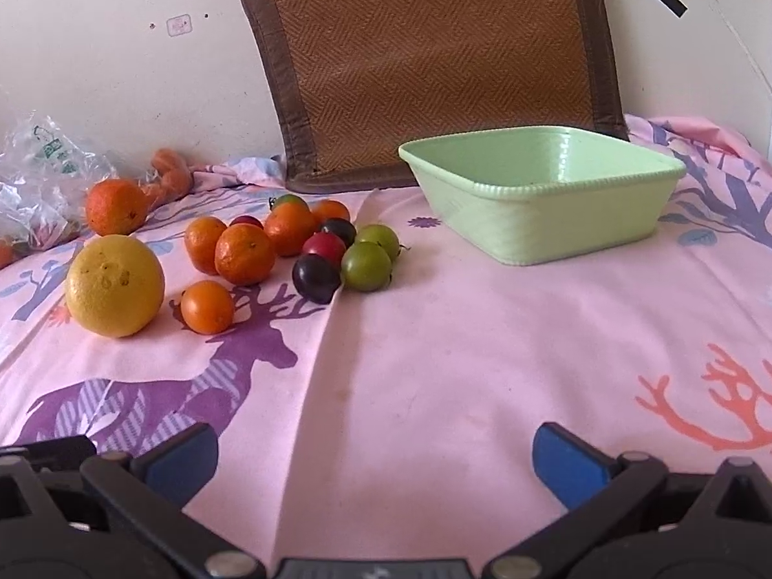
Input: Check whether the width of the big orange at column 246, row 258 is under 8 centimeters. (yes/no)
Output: yes
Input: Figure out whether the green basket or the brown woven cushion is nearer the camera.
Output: Of the two, the brown woven cushion and the green basket, the one nearest the camera is the green basket.
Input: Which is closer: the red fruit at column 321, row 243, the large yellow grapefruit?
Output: Between the red fruit at column 321, row 243 and the large yellow grapefruit, the one closer to the camera is the large yellow grapefruit.
